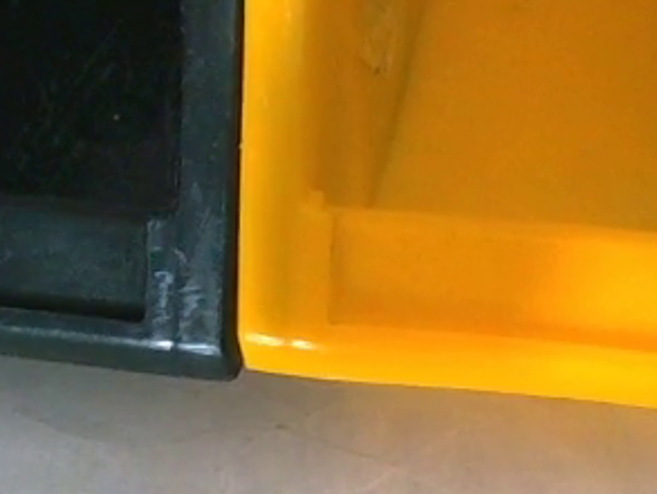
Where along the depth axis is point (43, 149), counting from the camera? Measure in centimeters. Number only.
Answer:
24
Which sits closer to the camera, point (122, 409) or point (299, 297), in this frame?
Answer:
point (299, 297)
Need depth of point (301, 257) from the camera. Measure in centimeters. Number only.
Answer:
14
I want to know how far point (122, 409) is from point (43, 149). Measure in centimeters. Number only.
Answer:
9
point (357, 270) or point (117, 492) nearer to camera
Answer:
point (357, 270)
Please tell me the depth of point (48, 326) as seen from the camera. Measure in centimeters. Number only.
Answer:
16
